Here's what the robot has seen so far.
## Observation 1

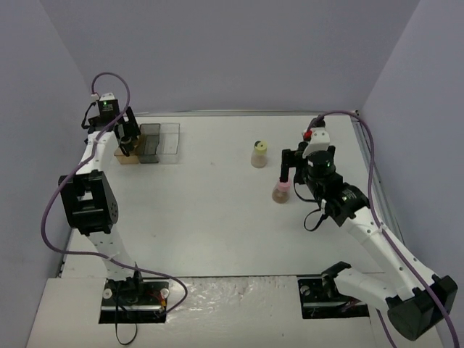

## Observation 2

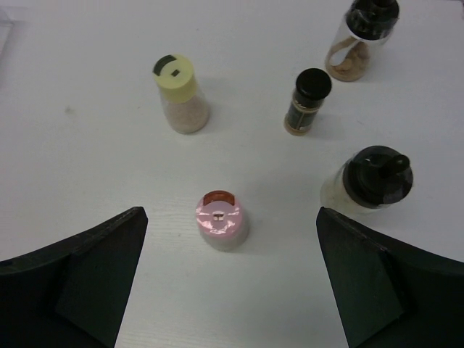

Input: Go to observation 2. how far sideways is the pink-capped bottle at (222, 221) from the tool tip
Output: left by 0.7 centimeters
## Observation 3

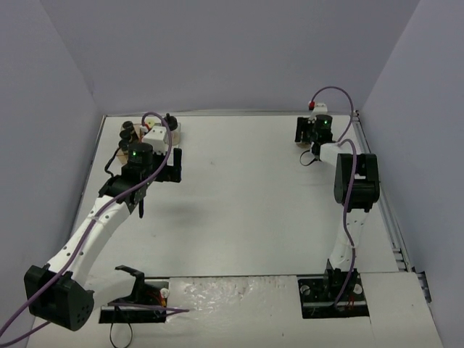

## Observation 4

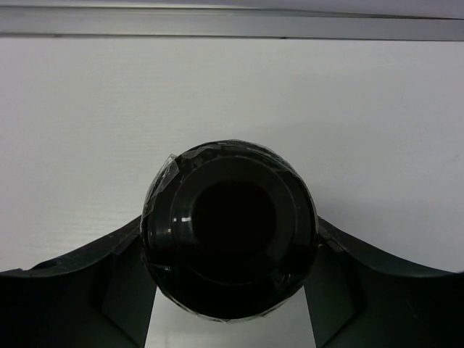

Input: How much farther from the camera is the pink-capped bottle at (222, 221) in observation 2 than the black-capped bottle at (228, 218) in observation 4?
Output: 18.1 centimeters
